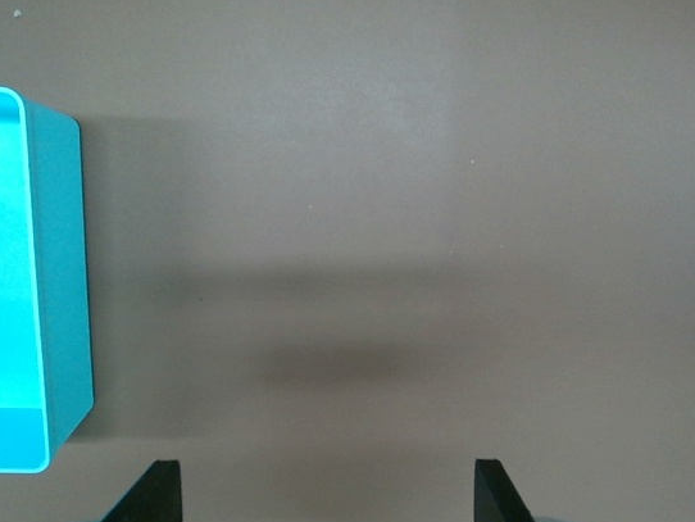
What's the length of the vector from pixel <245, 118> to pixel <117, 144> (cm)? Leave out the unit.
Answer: 12
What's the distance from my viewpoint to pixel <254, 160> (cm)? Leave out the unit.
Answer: 49
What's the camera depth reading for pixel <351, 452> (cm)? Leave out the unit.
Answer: 54
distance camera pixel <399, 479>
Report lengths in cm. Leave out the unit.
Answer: 55
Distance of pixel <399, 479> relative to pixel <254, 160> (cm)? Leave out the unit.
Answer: 38
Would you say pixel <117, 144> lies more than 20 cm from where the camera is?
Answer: yes
